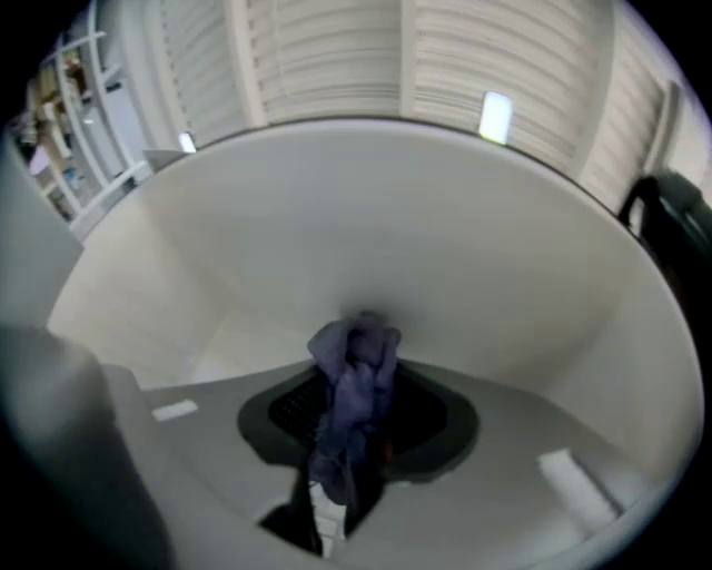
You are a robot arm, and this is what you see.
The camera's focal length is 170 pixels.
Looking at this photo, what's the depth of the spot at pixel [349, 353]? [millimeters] Around 90 mm.
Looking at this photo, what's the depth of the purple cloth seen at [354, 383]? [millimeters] Around 81 mm.
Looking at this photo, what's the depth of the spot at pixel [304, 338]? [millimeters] Around 183 mm.
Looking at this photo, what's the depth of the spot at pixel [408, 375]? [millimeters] Around 78 mm.
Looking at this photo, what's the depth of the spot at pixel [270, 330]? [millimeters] Around 190 mm.
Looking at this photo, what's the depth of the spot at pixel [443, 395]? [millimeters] Around 59 mm.
